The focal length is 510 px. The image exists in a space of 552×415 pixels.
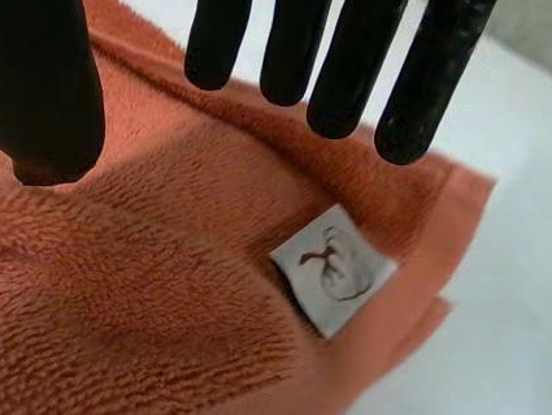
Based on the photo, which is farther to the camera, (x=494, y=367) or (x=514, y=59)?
(x=514, y=59)

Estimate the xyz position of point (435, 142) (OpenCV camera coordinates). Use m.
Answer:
(0.098, -0.040, 0.320)

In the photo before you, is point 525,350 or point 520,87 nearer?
point 525,350

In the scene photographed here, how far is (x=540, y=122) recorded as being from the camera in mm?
423

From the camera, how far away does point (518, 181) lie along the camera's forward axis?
32.6 centimetres

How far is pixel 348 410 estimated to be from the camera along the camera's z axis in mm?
166

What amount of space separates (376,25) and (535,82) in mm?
449

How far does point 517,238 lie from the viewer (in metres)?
0.276

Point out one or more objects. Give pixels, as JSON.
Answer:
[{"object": "label", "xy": [334, 267]}]

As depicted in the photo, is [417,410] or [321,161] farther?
[321,161]

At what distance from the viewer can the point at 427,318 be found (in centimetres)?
20.6

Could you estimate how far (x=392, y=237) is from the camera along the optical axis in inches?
8.87

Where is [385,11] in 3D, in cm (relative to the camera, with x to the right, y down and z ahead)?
(2.7, -4.8, 12.5)

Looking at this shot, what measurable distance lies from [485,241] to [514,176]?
0.292 feet

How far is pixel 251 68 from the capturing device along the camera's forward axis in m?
0.295

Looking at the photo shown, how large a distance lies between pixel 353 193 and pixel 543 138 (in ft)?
0.804

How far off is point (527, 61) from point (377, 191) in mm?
421

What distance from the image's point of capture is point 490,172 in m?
0.318
